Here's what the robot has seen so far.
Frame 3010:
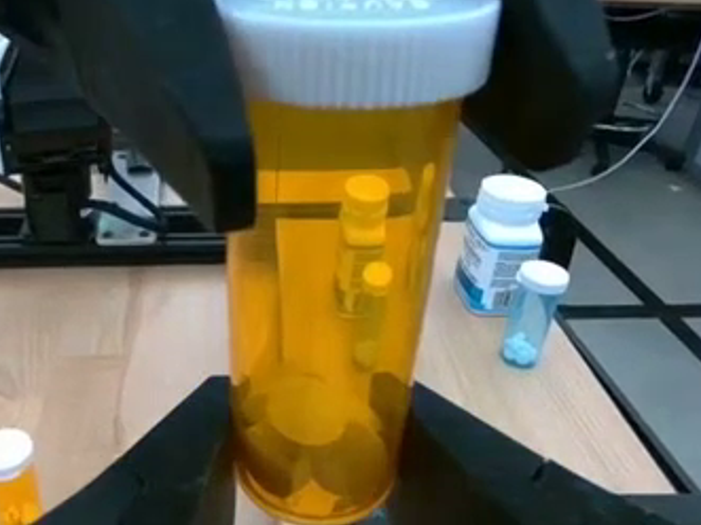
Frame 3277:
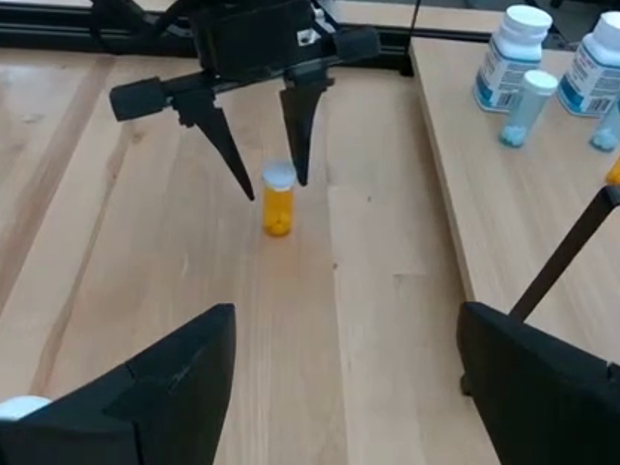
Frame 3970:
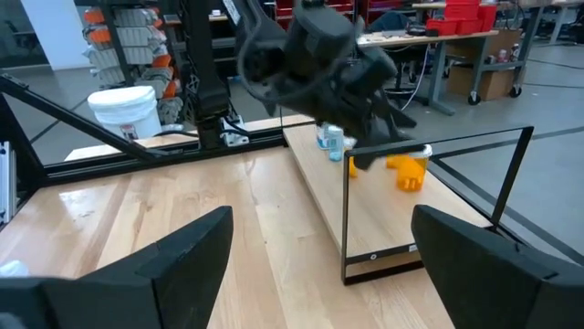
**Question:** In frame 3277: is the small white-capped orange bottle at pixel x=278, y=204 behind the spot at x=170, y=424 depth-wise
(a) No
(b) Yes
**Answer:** (b)

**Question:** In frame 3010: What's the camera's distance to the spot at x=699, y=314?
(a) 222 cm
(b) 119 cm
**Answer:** (a)

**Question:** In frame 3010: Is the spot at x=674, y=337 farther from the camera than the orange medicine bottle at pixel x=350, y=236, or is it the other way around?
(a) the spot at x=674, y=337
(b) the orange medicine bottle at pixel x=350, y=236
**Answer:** (a)

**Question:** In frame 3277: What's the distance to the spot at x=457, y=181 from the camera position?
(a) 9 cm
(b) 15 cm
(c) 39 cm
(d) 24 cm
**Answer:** (c)

